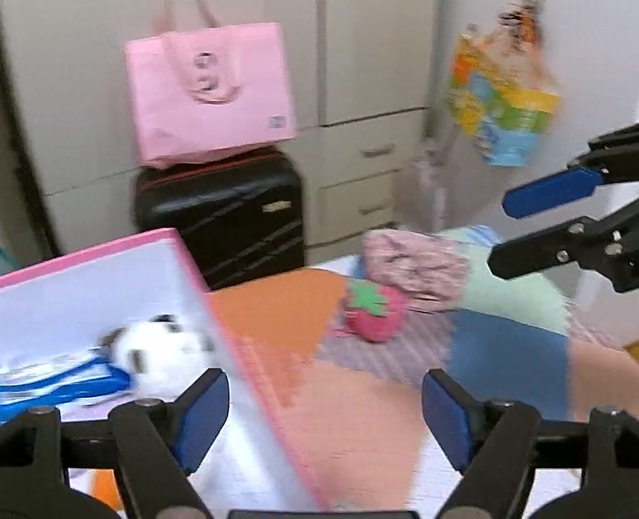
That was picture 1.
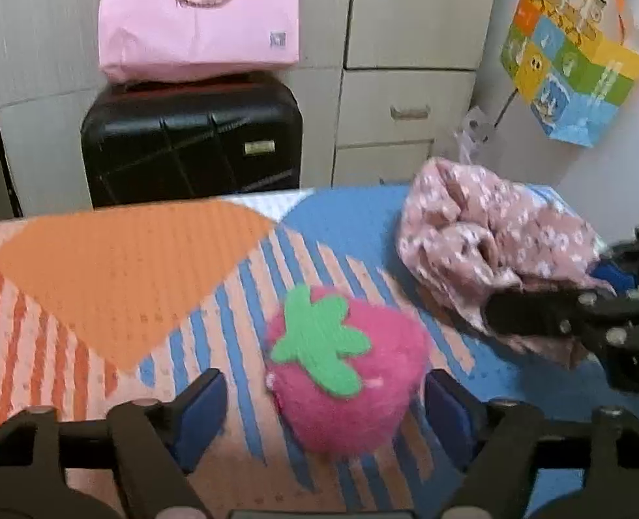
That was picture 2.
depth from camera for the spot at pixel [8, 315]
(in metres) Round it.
about 0.19 metres

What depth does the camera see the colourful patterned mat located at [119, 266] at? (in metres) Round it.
about 0.22 metres

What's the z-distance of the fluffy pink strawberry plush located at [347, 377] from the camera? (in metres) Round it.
about 0.14 metres

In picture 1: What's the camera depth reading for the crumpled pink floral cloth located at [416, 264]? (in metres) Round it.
about 0.49 metres

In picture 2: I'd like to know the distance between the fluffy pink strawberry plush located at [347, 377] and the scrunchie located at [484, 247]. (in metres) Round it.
about 0.09 metres

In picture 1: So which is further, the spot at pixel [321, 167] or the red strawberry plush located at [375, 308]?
the spot at pixel [321, 167]

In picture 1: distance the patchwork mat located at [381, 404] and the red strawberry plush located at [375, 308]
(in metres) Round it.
about 0.09 metres

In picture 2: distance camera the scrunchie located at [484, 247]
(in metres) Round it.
about 0.19 metres

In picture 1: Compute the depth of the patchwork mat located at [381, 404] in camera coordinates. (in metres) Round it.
about 0.39 metres

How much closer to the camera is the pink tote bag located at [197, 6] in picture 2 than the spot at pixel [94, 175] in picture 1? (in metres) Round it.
0.34 metres

